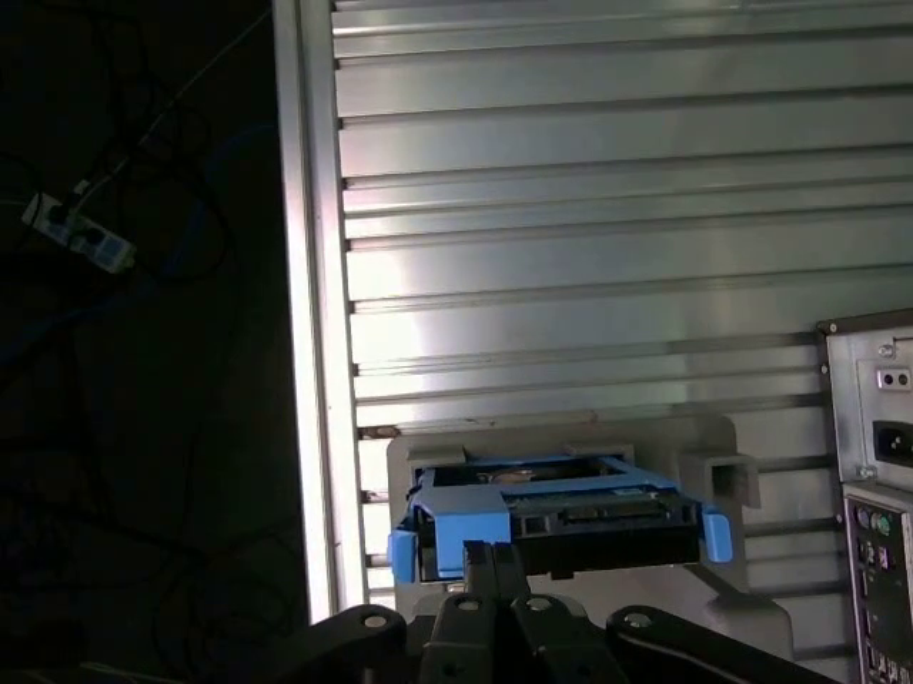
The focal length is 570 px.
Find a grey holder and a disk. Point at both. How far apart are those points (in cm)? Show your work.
Grey holder: at (713, 472), depth ≈ 33.9 cm
Disk: at (571, 515), depth ≈ 20.2 cm
Offset in the image plane ≈ 11.5 cm
Depth offset = 33.9 − 20.2 = 13.7 cm
Distance = √(offset in the image plane² + depth offset²) = √(11.5² + 13.7²) = 17.9 cm
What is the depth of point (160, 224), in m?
1.181
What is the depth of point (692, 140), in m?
0.367
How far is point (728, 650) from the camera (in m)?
0.097
